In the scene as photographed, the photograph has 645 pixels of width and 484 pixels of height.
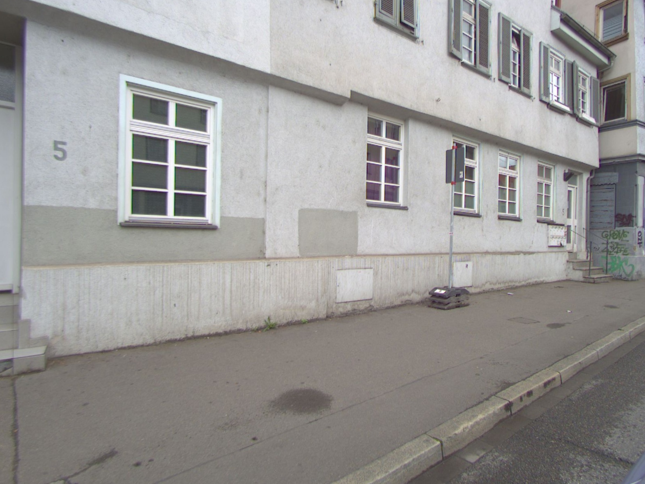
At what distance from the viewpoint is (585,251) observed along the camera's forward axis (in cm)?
1283

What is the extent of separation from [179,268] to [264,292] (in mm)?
1234

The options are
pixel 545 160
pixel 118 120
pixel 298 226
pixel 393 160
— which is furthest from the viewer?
pixel 545 160

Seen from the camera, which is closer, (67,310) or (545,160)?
(67,310)

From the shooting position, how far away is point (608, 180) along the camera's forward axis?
13282 mm

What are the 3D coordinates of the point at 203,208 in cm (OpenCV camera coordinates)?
(-158, -43, 549)

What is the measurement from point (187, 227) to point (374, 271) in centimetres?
325

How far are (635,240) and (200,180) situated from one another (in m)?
13.7

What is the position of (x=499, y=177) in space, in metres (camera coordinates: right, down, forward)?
(4.40, -1.54, 9.80)

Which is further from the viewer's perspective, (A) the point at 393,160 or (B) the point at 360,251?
(A) the point at 393,160

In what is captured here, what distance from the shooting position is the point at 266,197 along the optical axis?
5.95 m

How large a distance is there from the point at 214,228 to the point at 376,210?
2991 mm

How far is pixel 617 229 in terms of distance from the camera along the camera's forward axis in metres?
13.1

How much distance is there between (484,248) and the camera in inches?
370

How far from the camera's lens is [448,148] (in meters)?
8.43

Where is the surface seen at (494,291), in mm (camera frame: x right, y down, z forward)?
(4044, 1108, 9319)

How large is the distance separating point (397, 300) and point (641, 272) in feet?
33.3

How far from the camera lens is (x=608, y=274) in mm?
11789

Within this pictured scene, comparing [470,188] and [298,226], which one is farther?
[470,188]

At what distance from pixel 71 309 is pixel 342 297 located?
373 centimetres

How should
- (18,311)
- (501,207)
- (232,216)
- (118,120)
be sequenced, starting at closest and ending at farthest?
(18,311), (118,120), (232,216), (501,207)

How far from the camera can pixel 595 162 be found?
12509 mm

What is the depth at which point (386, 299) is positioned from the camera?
7.27 metres
